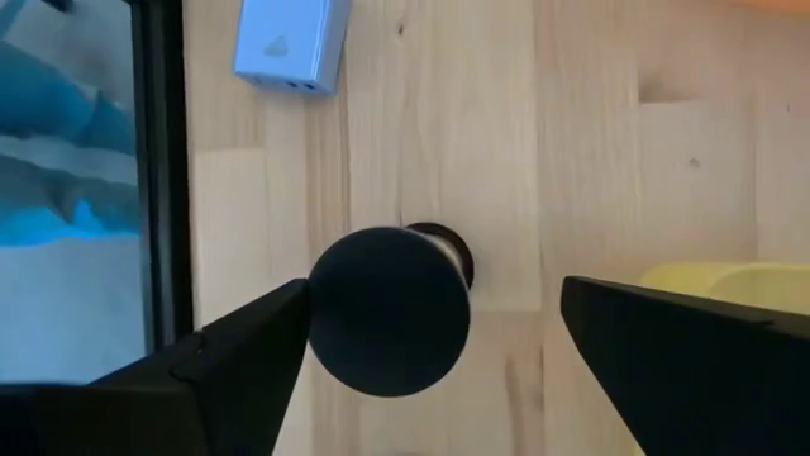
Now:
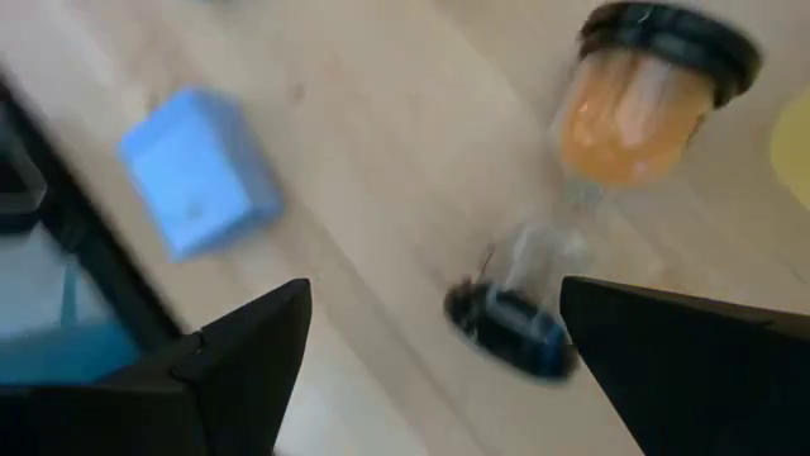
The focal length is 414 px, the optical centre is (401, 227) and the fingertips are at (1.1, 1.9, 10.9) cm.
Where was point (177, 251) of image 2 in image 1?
[235, 69]
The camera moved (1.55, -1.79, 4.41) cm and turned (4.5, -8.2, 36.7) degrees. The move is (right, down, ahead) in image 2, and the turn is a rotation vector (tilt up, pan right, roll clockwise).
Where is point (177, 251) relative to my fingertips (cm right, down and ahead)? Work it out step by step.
Match in image 1: (235, 69)
Lens distortion: small
Corrected for the turn = (235, 69) rotated by (-4.5, 8.2, -36.7) degrees = (253, 213)
Shift in x = 253 − 177 = 76 px
Pixels from centre = 253 − 401 = -148 px
Depth = (focal length × move right − pixels from centre × move ahead) ÷ shift = (414 × 1.55 − (-148) × 4.41) ÷ 76 = (641.7 − (-652.68)) ÷ 76 = 1294.38 ÷ 76 = 17.0 cm
Right of the camera = (x − centre x) × depth ÷ focal length = (177 − 401) × 17.0 ÷ 414 = -9.2 cm
Down from the camera = (y − centre y) × depth ÷ focal length = (251 − 227) × 17.0 ÷ 414 = 1.0 cm
From the fingertips = (right, down, depth) − fingertips = (-9.2, 1.0, 17.0) − (1.1, 1.9, 10.9) = (-10.3, -0.9, 6.1) cm
Between the fingers? no
